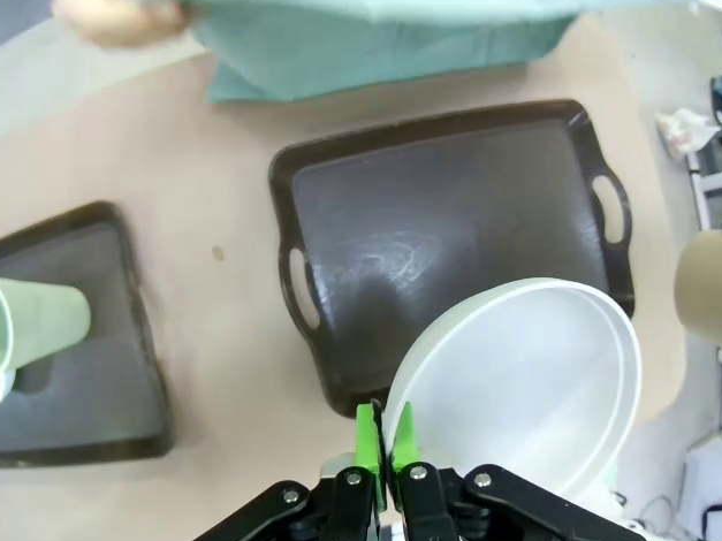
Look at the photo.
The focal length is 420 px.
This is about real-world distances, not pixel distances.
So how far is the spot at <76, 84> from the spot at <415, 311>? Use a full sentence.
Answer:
The segment joining the spot at <76, 84> and the spot at <415, 311> has a length of 469 millimeters.
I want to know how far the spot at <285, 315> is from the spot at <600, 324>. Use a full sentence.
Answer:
The segment joining the spot at <285, 315> and the spot at <600, 324> has a length of 332 millimeters.
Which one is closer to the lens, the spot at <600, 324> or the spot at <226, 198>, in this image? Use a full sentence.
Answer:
Comparing how far the spot at <600, 324> and the spot at <226, 198> are from the camera, the nearer is the spot at <600, 324>.
